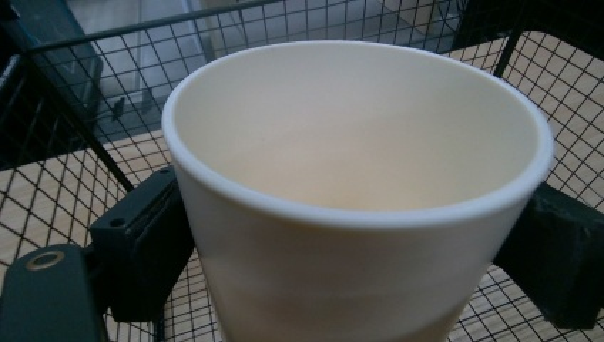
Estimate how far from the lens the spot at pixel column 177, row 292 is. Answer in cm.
23.6 centimetres
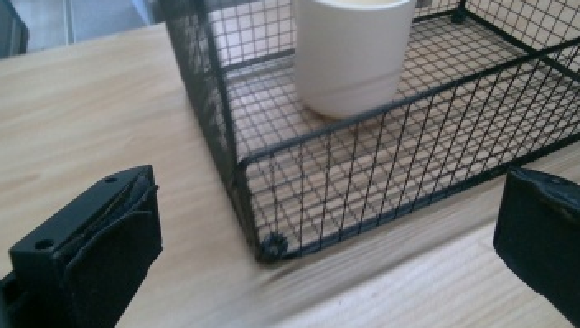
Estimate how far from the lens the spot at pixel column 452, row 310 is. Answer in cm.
19.3 centimetres
